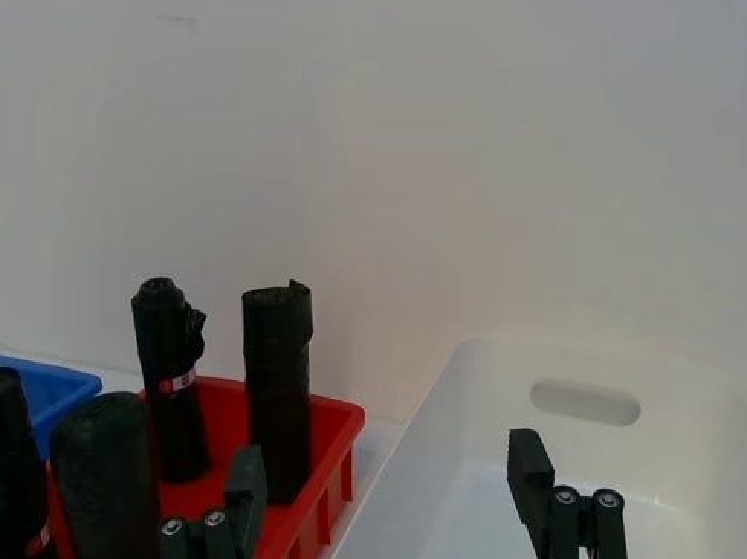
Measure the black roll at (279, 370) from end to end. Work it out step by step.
Real size: about 16.3 cm
Endpoints: (276, 287), (286, 503)
Size in the image = sqrt((286 - 276)^2 + (503 - 287)^2) = 216 px
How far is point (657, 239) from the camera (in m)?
0.438
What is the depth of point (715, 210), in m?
0.420
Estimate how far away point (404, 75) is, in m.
0.460
